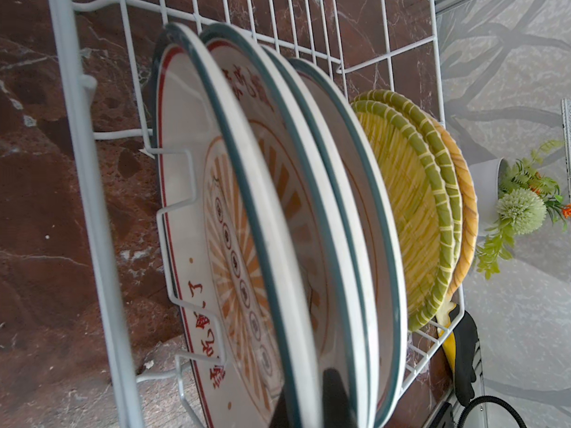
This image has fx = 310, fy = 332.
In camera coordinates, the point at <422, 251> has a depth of 20 cm.
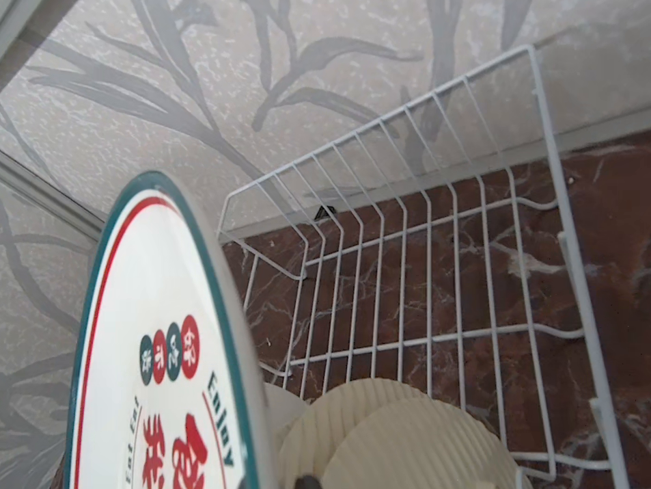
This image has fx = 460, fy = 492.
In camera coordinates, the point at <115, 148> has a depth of 64 cm.
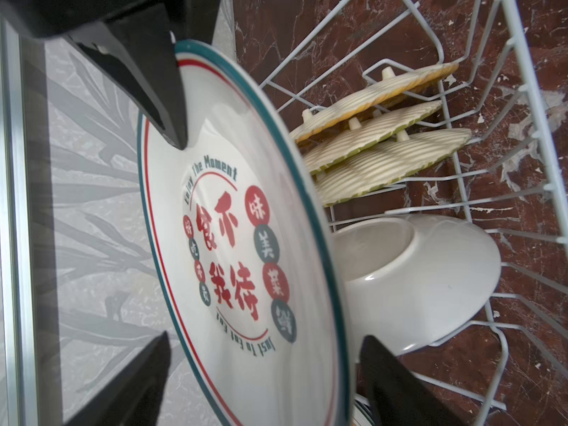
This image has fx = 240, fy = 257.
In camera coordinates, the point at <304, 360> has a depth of 9 cm.
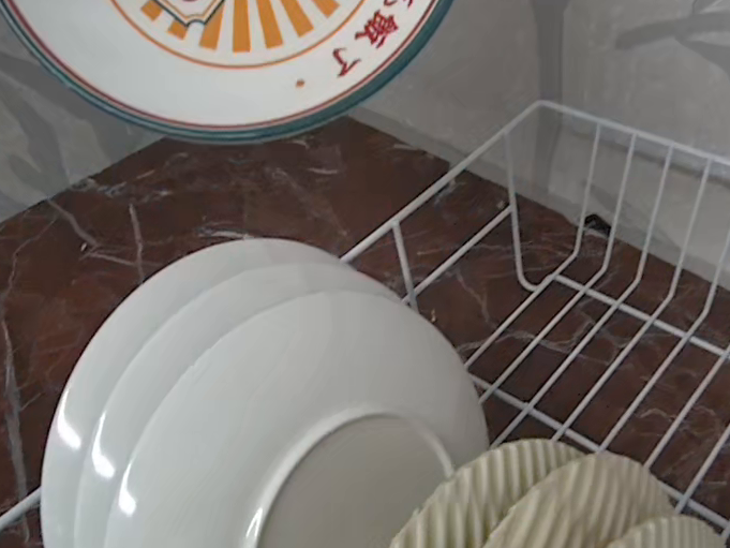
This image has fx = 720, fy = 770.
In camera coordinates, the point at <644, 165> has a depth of 58 cm.
